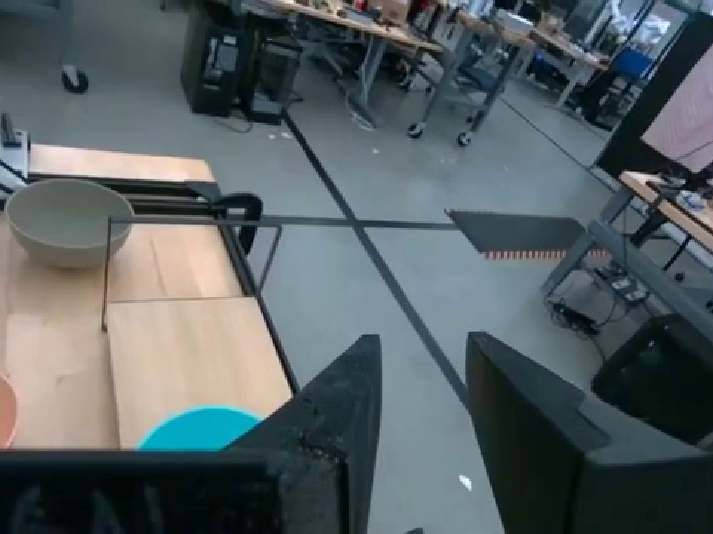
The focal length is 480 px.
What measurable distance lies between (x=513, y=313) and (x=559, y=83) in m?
5.325

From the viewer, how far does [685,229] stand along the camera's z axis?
209.6 centimetres

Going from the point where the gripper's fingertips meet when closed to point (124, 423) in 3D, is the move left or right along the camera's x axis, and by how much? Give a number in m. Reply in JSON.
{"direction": "left", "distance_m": 0.258}

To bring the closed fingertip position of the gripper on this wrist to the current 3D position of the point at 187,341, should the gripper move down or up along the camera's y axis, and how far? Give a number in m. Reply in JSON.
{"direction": "down", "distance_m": 0.076}

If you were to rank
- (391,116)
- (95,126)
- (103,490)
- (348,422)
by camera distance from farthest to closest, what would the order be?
(391,116), (95,126), (348,422), (103,490)

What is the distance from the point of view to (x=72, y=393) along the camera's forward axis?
557mm

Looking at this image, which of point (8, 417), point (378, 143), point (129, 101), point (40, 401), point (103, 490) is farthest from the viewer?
point (378, 143)

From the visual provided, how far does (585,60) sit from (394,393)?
526.9cm

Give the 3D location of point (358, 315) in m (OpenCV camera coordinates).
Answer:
(0.013, 0.214, 2.128)

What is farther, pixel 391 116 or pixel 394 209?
pixel 391 116

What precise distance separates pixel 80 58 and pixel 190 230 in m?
2.882

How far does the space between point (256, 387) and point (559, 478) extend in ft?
1.873

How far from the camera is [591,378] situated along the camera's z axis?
2354 millimetres

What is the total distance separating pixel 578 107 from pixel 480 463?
6.071m

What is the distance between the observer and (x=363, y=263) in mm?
2427

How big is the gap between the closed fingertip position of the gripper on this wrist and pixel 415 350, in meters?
2.015

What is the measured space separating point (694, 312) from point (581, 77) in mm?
5083

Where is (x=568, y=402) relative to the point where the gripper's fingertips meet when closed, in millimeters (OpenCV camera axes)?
(16, 1, -39)

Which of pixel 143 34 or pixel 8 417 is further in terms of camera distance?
pixel 143 34

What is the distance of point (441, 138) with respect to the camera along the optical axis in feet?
13.622

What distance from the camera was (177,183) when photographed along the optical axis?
2.938 ft

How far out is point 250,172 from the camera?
2.700 meters

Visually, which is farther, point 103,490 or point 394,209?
point 394,209

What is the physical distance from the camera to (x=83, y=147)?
2357 mm

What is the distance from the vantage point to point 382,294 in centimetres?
229.4

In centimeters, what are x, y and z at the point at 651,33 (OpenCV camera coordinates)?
(331.2, -262.7, 522.6)

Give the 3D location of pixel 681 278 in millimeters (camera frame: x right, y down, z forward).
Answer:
(2332, 80, 3331)
